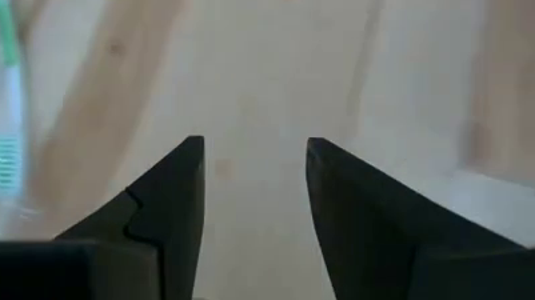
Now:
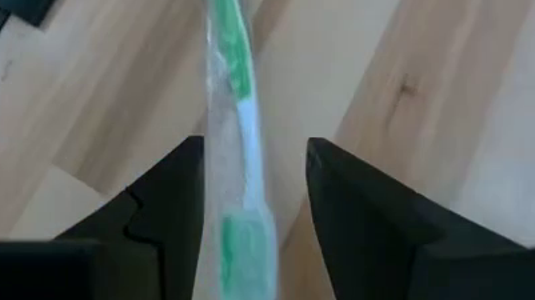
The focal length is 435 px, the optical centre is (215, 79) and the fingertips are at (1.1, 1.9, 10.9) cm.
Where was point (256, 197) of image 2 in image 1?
[14, 126]
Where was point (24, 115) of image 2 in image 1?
out of view
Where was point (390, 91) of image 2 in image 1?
[103, 50]
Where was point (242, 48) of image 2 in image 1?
[9, 37]
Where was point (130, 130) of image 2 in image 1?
out of view
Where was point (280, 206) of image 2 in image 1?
[32, 132]
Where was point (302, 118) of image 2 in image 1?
[50, 75]
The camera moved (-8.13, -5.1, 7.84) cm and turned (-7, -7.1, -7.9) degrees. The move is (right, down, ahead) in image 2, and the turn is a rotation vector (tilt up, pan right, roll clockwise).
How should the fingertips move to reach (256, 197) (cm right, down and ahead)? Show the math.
Same point in image 1: (14, 126)
Lens distortion: small
Without the rotation = (14, 126) rotated by (7, 7.1, 7.9) degrees = (76, 49)
Disparity in x = 76 - 256 = -180 px
Pixels from centre = 76 - 215 = -139 px
Depth = (focal length × move right - pixels from centre × move ahead) / disparity = (435 × (-8.13) - (-139) × 7.84) / (-180) = (-3536.55 - (-1089.76)) / (-180) = -2446.79 / (-180) = 13.6 cm
Right of the camera = (x - centre x) × depth / focal length = (256 - 215) × 13.6 / 435 = 1.3 cm
Down from the camera = (y - centre y) × depth / focal length = (197 - 79) × 13.6 / 435 = 3.7 cm
From the fingertips = (right, down, depth) - fingertips = (1.3, 3.7, 13.6) - (1.1, 1.9, 10.9) = (0.2, 1.8, 2.7) cm
Between the fingers? no
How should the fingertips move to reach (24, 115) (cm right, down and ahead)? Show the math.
Same point in image 1: out of view, so can't triangulate
Depth by eye ≈ 17.0 cm
Right of the camera = (x - centre x) × depth / focal length = (24 - 215) × 17.0 / 435 = -7.5 cm
Down from the camera = (y - centre y) × depth / focal length = (115 - 79) × 17.0 / 435 = 1.4 cm
From the fingertips = (right, down, depth) - fingertips = (-7.5, 1.4, 17.0) - (1.1, 1.9, 10.9) = (-8.6, -0.5, 6.1) cm
Between the fingers? no
